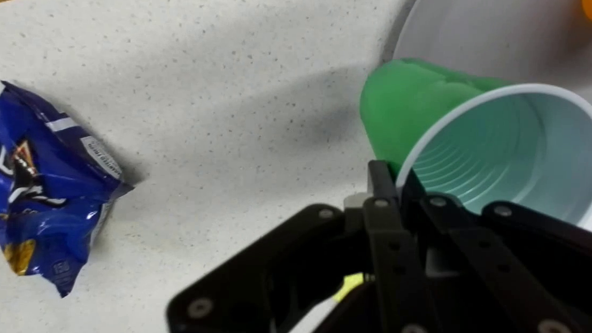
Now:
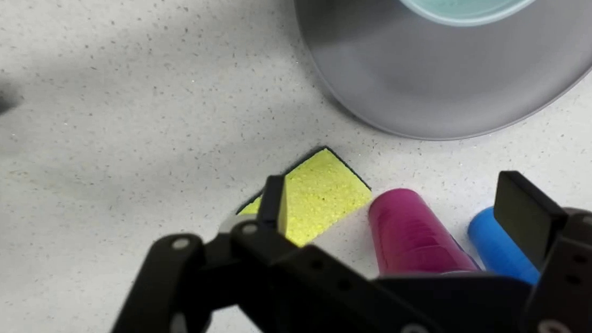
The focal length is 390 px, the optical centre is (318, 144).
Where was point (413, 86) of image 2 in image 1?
hidden
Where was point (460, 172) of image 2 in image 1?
hidden
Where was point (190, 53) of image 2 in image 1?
[291, 139]
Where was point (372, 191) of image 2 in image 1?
hidden
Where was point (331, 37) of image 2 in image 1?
hidden
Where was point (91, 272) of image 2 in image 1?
hidden
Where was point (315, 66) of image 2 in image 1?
hidden
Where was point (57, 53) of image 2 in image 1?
[183, 139]
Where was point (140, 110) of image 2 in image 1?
[243, 184]
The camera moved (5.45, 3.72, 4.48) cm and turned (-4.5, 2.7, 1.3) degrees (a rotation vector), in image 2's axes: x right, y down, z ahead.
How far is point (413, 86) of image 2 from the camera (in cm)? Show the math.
Match in image 1: hidden, so can't triangulate
Depth ≈ 32.0 cm
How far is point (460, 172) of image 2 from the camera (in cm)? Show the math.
Match in image 1: hidden, so can't triangulate
Depth ≈ 38.1 cm
